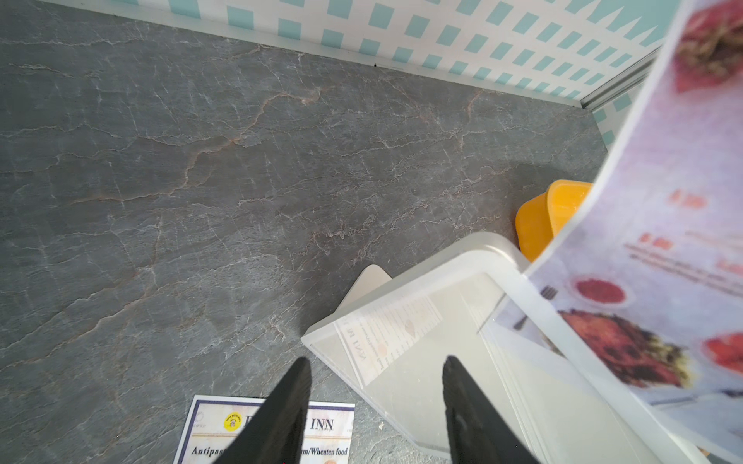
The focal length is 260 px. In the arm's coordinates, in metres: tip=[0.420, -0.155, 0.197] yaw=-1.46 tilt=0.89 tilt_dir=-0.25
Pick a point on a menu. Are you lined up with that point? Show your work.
Menu: pixel (638, 276)
Spot straight below the gripper: (303, 343)
Error right in the image ≈ 0.062 m
Error up in the image ≈ 0.028 m
Image right, in the arm's axes = (cos(yaw), sin(yaw)) = (cos(-1.46), sin(-1.46)) = (0.111, -0.994)
Image up, in the arm's axes = (-sin(yaw), cos(yaw)) = (0.994, 0.111)
Move = error right × image right + error up × image up = 0.062 × (0.111, -0.994) + 0.028 × (0.994, 0.111) = (0.035, -0.059) m
Goal = tip + move = (0.420, -0.155) + (0.035, -0.059) = (0.455, -0.214) m
Length of the move = √(0.035² + (-0.059)²) = 0.069 m
Lined up (within 0.02 m)? 0.069 ≥ 0.02, so no
